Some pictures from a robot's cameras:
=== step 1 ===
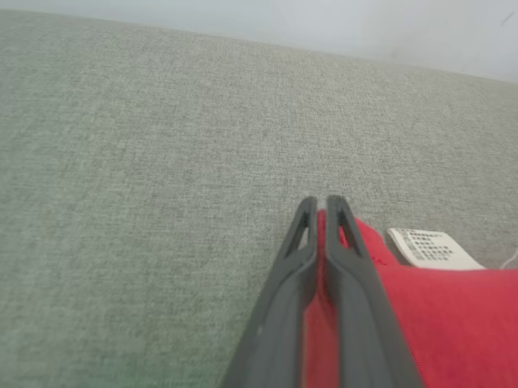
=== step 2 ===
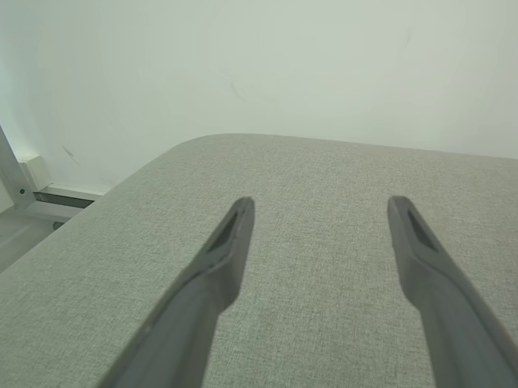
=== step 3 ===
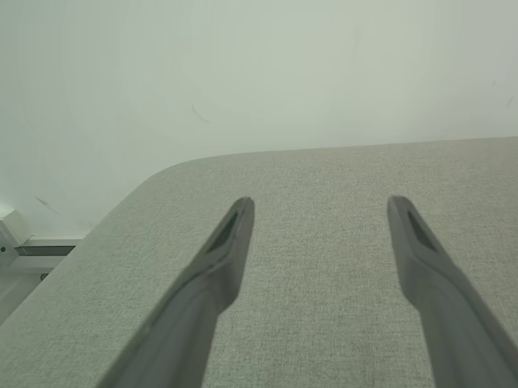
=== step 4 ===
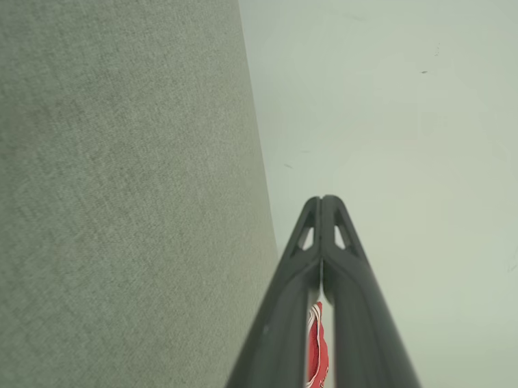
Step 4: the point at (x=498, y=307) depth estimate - 61.3 cm
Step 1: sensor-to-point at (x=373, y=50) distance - 39.9 cm
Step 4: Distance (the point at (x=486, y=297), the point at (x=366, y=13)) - 59.3 cm
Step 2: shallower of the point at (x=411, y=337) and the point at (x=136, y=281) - the point at (x=411, y=337)
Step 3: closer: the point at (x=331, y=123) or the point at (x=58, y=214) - the point at (x=331, y=123)
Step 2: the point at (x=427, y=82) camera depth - 55.4 cm
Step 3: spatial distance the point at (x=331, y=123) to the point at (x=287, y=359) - 50.8 cm
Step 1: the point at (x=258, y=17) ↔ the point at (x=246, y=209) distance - 31.6 cm
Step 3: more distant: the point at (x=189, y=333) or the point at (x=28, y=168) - the point at (x=28, y=168)
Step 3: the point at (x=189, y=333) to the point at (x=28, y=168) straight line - 97.8 cm
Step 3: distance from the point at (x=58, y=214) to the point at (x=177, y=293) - 100.0 cm
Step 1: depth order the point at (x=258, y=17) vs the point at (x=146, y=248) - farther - the point at (x=258, y=17)
